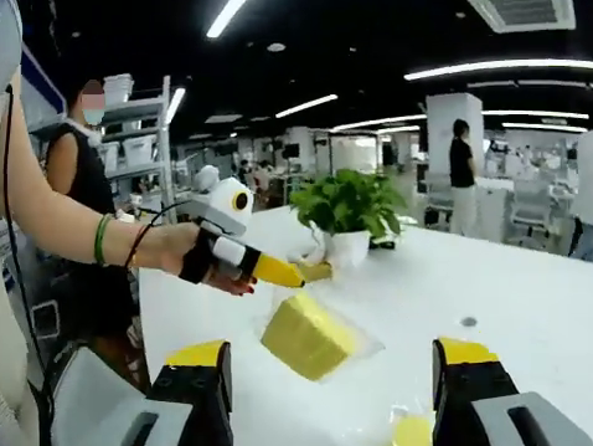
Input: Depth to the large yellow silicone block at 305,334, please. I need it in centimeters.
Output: 23.3 centimeters
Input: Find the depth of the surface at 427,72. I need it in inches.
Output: 131.4 inches
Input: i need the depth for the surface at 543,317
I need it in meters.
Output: 0.369 meters
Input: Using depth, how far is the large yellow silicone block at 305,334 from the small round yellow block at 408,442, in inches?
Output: 7.9 inches
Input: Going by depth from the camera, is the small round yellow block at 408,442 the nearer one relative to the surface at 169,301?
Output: yes
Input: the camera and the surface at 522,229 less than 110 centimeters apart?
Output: no
